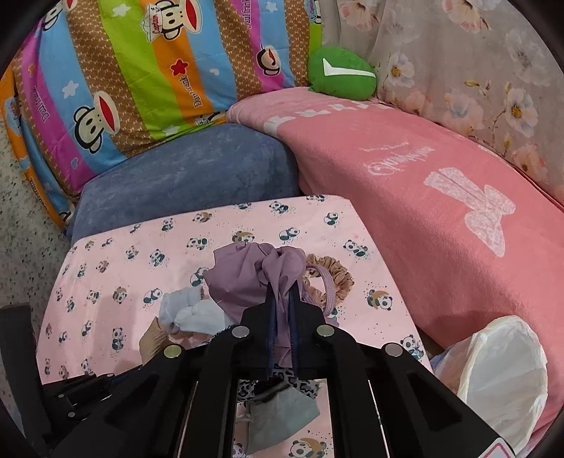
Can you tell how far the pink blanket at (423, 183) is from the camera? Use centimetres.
34.3 cm.
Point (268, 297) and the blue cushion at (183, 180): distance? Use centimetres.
50.9 cm.
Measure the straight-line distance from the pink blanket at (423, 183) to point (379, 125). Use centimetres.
33.8 cm.
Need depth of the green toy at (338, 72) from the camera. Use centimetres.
79.0 cm.
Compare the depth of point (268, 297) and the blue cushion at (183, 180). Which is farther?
The blue cushion at (183, 180).
